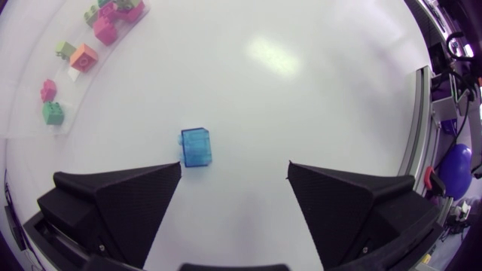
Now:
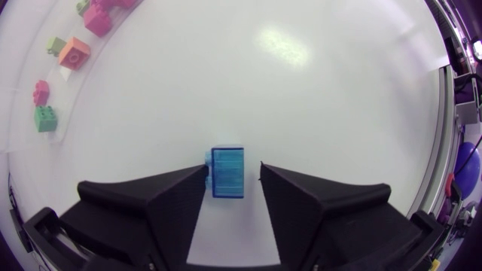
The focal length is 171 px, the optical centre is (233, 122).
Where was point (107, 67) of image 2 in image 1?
[114, 72]
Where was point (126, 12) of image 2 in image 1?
[131, 25]
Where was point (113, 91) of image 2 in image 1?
[120, 93]
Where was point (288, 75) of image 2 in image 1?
[275, 79]
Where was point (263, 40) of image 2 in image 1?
[253, 49]
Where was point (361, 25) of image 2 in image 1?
[345, 32]
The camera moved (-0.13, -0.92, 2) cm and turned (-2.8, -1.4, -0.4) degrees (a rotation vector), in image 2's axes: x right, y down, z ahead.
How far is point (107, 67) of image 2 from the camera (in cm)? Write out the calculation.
Same point in image 1: (114, 72)
Lens distortion: too large to triangulate
Depth by eye ≈ 13.7 cm
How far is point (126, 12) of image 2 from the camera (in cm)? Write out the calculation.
Same point in image 1: (131, 25)
Lens distortion: too large to triangulate
Depth by eye ≈ 13.2 cm
